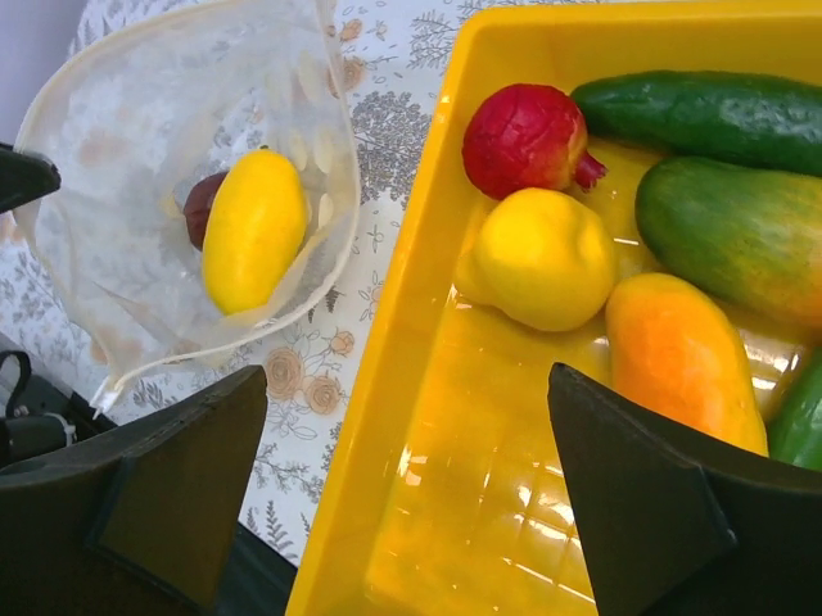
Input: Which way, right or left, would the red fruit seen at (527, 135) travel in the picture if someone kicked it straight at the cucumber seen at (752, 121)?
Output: right
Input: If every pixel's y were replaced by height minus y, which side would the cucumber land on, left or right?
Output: right
